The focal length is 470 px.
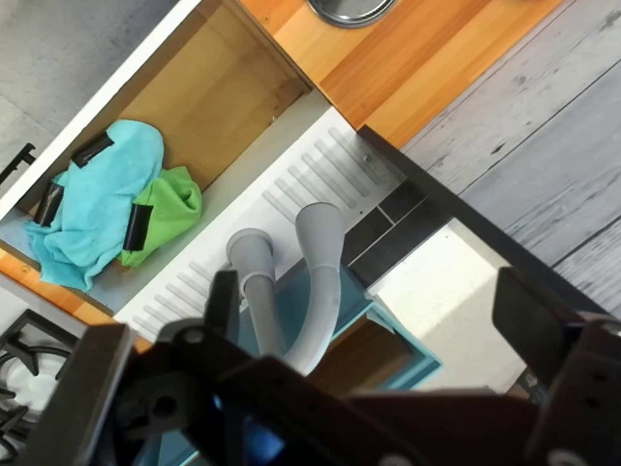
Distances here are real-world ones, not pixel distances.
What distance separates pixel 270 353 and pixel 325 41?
0.268 m

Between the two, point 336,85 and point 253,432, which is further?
point 336,85

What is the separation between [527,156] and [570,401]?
313 mm

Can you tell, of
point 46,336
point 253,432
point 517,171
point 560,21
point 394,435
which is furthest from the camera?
point 46,336

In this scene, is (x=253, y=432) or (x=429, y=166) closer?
(x=253, y=432)

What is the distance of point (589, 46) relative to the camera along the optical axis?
1.256ft

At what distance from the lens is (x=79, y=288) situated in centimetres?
50.0

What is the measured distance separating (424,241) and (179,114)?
11.66 inches

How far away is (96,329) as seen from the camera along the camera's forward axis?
10.8 cm

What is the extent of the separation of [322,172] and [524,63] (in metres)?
0.205

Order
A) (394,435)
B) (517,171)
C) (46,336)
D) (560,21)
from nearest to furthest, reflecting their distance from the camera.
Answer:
1. (394,435)
2. (517,171)
3. (560,21)
4. (46,336)

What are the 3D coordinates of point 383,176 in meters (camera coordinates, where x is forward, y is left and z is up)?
(0.505, -0.076, 0.060)

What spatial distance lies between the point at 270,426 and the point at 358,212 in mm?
444

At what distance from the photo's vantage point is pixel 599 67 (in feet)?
1.201

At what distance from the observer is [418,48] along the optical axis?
421 millimetres

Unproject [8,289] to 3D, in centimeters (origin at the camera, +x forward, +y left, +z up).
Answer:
(46.1, 30.2, -5.7)

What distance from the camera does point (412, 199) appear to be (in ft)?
1.576

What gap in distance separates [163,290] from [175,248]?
0.049m

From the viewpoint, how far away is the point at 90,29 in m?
0.882

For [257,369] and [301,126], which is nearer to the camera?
[257,369]

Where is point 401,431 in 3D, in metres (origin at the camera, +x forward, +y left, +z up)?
(0.082, -0.015, -0.034)

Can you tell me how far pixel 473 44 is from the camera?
0.430 metres

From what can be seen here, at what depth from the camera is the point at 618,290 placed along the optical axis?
396 millimetres
